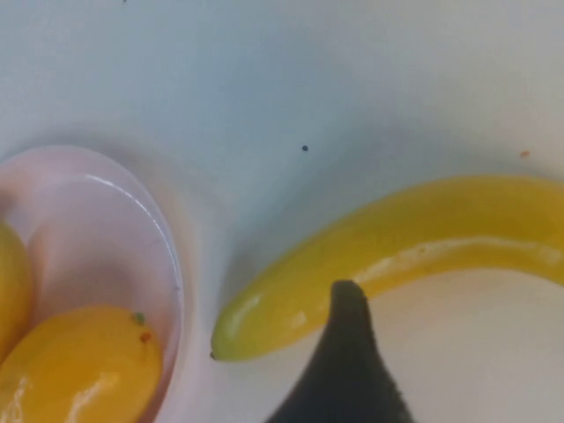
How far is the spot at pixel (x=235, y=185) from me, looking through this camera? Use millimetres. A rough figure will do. The spot at pixel (x=235, y=185) has a depth from the camera of 285 mm.
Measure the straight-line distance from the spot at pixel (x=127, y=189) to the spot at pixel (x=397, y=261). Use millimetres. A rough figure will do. The Euclidean distance from the spot at pixel (x=127, y=189) to the spot at pixel (x=397, y=261) measures 162 mm.
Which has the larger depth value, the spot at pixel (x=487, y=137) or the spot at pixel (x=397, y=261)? Depth comparison of the spot at pixel (x=487, y=137) and the spot at pixel (x=397, y=261): the farther is the spot at pixel (x=487, y=137).
